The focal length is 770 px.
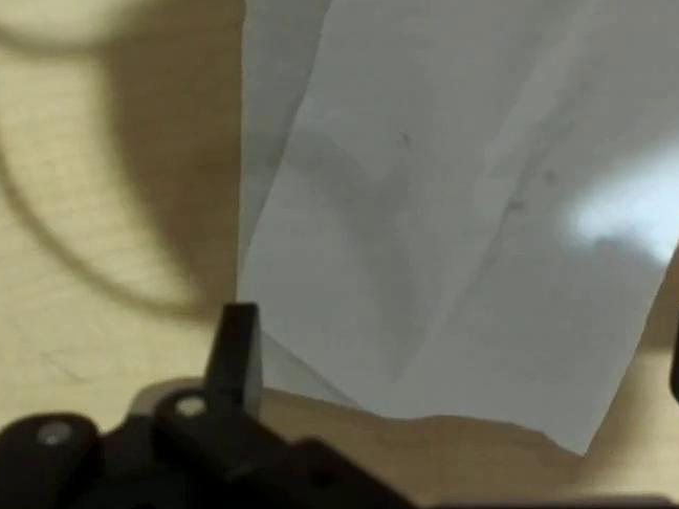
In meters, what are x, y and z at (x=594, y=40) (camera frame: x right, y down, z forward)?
(0.072, -0.060, 0.218)

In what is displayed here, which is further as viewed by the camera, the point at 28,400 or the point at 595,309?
the point at 28,400

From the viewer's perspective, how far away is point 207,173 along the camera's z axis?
0.836 ft

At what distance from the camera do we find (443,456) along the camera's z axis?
0.291 m

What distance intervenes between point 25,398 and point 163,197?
0.115 m

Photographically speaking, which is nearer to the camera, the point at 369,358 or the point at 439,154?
the point at 439,154

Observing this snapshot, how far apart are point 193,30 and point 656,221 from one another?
15.3 centimetres

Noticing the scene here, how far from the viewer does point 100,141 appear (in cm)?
25.6

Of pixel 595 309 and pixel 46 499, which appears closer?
pixel 46 499

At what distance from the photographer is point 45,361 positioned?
300 mm

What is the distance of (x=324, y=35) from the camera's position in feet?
0.754

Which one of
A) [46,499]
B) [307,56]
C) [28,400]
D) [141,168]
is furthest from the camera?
[28,400]

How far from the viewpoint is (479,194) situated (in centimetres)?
24.2

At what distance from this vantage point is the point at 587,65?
221 millimetres

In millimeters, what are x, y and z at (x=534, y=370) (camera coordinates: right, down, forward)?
(67, 40, 266)

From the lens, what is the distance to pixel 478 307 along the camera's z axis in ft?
0.847

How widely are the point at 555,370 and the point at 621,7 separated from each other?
119 mm

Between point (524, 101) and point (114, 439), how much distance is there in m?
0.161

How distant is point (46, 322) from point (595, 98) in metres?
0.211

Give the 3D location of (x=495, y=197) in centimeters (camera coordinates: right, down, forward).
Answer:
(4.9, -1.8, 24.1)

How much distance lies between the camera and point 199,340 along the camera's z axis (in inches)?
11.21

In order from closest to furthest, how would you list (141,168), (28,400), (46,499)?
(46,499) → (141,168) → (28,400)
